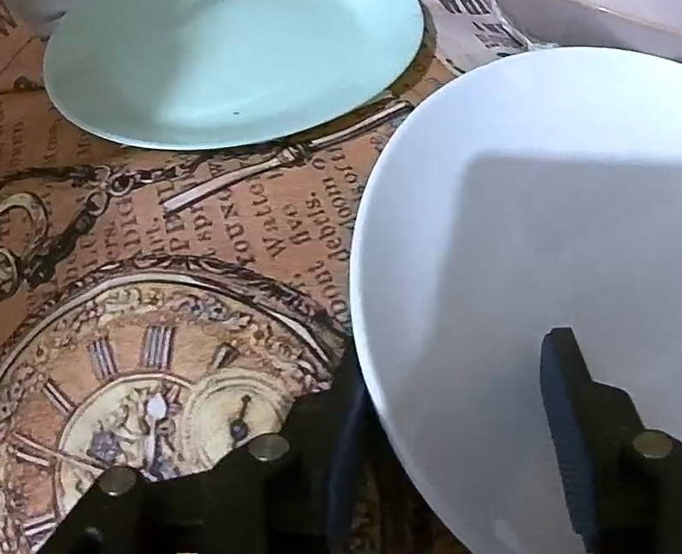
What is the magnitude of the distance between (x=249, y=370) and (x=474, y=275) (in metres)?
0.07

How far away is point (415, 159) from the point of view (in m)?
0.14

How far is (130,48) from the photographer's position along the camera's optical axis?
226mm

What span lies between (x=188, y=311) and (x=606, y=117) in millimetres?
152

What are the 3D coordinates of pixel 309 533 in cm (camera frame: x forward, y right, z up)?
(7.2, -0.6, -3.8)

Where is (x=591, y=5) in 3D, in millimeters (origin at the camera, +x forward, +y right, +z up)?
(154, 87, 98)

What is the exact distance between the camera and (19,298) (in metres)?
0.15

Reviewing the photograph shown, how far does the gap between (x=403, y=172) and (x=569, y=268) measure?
62mm

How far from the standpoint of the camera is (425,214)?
0.442ft

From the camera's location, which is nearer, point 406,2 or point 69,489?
point 69,489

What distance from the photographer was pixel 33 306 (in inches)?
5.96

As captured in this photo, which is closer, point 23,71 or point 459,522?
point 459,522

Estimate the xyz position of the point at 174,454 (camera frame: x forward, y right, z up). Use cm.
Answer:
(12.7, -4.5, -4.6)

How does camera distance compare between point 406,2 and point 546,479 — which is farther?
point 406,2

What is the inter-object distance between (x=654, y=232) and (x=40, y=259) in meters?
0.21

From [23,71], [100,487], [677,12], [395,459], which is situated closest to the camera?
[100,487]

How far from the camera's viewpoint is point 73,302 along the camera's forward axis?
153 mm

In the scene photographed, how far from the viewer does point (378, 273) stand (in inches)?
4.75

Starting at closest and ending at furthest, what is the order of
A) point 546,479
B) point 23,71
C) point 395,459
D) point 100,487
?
point 100,487 → point 546,479 → point 395,459 → point 23,71

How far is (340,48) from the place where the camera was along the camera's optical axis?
22.6cm

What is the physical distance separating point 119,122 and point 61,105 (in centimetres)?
2.7

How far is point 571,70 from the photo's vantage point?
0.502 ft
